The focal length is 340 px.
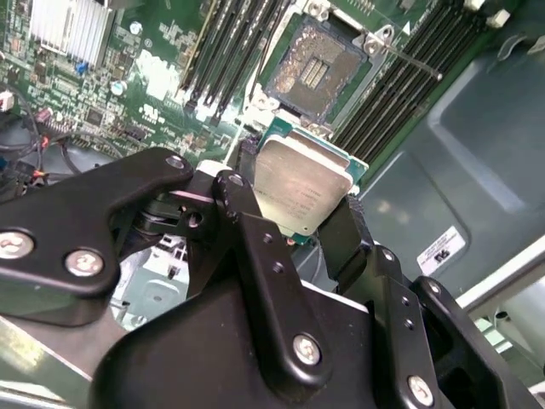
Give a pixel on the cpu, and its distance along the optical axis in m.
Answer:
(301, 179), 0.146 m

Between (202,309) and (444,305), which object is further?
(444,305)

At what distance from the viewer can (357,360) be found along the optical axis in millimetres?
77

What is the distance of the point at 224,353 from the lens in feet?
0.204

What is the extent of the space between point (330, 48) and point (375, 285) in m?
0.182

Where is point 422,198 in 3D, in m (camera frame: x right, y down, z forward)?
(0.101, -0.002, 0.223)

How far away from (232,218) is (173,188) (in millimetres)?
22

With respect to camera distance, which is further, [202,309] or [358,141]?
[358,141]

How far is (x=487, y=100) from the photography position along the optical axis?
21.3 centimetres

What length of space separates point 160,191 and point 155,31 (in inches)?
7.04

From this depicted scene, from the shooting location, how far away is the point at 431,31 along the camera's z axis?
8.84 inches

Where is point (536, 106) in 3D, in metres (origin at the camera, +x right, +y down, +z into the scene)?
(0.143, -0.051, 0.179)

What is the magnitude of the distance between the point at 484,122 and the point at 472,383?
0.172 m

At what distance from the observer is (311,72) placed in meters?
0.239

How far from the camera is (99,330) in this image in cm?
6.3

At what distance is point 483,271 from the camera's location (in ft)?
0.513

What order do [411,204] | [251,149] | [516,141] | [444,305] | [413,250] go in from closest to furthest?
[444,305] → [251,149] → [516,141] → [413,250] → [411,204]

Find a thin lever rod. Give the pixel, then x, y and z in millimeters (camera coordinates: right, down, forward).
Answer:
(410, 60), at (98, -99, 234)

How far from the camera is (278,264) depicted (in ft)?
0.269
